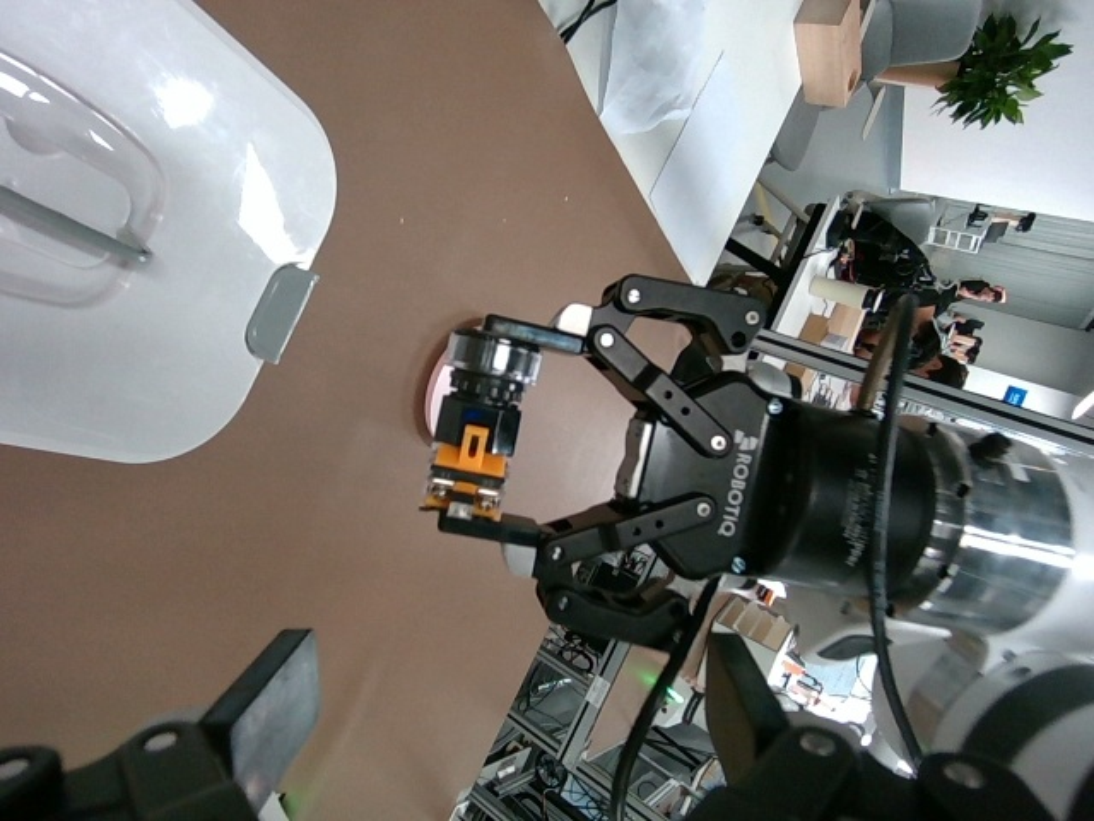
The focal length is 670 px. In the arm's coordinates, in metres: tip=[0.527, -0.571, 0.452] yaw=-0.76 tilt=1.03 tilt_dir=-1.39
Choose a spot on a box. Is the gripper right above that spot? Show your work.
Box: pixel (122, 324)
Where the gripper would land: (17, 338)
Error right in the picture ≈ 0.044 m
Error up in the picture ≈ -0.011 m (measured parallel to the ground, though from here the point appears above the landing spot)
Picture right, in the arm's axes = (cos(yaw), sin(yaw)) = (cos(-0.76), sin(-0.76)) = (0.725, -0.689)
Picture up, in the arm's axes = (-sin(yaw), cos(yaw)) = (0.689, 0.725)
Move = error right * picture right + error up * picture up = 0.044 * (0.725, -0.689) + (-0.011) * (0.689, 0.725) = (0.024, -0.038) m
Target = tip + move = (0.527, -0.571) + (0.024, -0.038) = (0.551, -0.609) m
Length of the move = sqrt(0.024^2 + (-0.038)^2) = 0.045 m
Lined up (within 0.02 m)? 0.045 >= 0.02, so no
